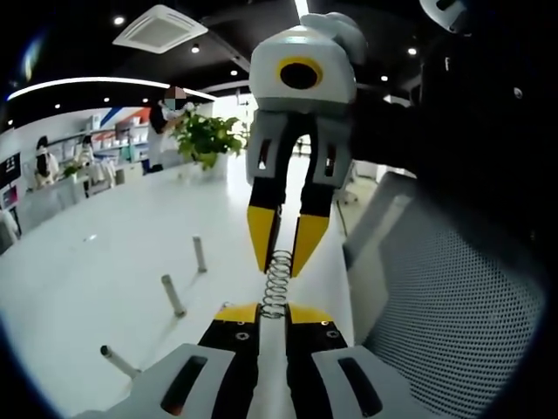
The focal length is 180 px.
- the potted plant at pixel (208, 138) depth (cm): 75.8
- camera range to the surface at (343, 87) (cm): 9.5
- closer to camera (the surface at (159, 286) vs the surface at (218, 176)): surface at (159, 286)
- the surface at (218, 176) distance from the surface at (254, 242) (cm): 78.2
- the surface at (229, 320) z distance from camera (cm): 7.8
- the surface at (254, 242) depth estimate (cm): 12.8
